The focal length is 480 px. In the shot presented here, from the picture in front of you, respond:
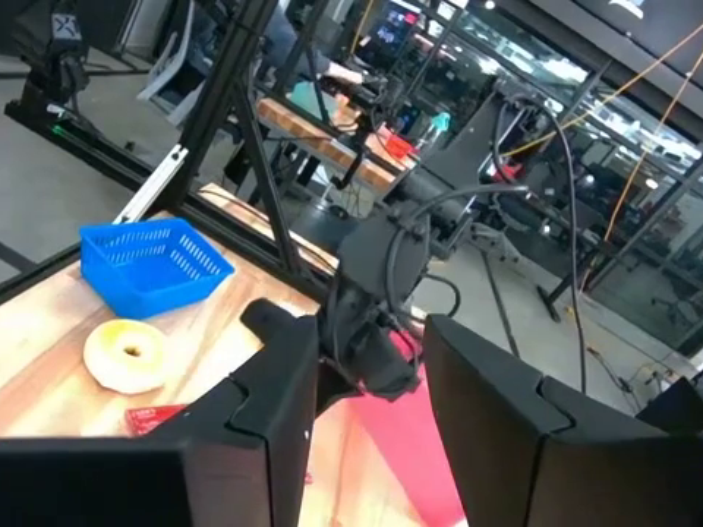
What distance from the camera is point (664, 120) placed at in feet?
11.751

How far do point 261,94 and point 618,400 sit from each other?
3259 mm

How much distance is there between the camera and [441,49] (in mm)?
3634

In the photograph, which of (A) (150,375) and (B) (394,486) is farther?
(B) (394,486)

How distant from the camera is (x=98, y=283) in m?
0.510

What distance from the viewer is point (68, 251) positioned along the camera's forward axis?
1.800ft

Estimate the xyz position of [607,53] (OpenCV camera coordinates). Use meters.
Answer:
(1.841, -1.515, 3.479)

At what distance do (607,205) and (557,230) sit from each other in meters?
0.543

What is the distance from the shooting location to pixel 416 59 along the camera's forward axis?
11.462 ft

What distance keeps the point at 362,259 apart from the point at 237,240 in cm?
45.0

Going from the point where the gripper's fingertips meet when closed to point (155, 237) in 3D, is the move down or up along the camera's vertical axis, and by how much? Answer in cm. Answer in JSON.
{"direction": "up", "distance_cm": 5.2}

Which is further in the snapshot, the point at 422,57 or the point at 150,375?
the point at 422,57

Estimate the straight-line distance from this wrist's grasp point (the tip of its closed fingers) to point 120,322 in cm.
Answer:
43.2

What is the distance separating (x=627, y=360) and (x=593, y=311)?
19.09 inches

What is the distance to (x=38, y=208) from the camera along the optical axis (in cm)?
195.2

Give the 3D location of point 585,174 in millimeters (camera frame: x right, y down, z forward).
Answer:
(1858, -706, 3852)

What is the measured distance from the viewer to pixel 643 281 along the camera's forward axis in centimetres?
405.8

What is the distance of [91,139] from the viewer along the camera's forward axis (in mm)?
745

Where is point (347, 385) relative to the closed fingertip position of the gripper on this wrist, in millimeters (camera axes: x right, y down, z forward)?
(-10, 95, 336)

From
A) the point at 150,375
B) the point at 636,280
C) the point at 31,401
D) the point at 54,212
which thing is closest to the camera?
the point at 31,401

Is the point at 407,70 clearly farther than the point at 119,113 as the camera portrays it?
Yes

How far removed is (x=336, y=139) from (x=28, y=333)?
4.699 ft

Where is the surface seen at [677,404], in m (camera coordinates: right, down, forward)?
(2.214, 0.961, 3.295)

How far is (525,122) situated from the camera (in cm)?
55.8

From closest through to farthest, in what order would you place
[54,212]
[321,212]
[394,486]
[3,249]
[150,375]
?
1. [150,375]
2. [394,486]
3. [3,249]
4. [54,212]
5. [321,212]

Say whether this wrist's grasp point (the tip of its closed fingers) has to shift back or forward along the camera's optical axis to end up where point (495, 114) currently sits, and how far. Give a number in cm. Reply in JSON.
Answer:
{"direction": "forward", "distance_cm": 38.7}

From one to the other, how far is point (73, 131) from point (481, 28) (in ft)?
11.512
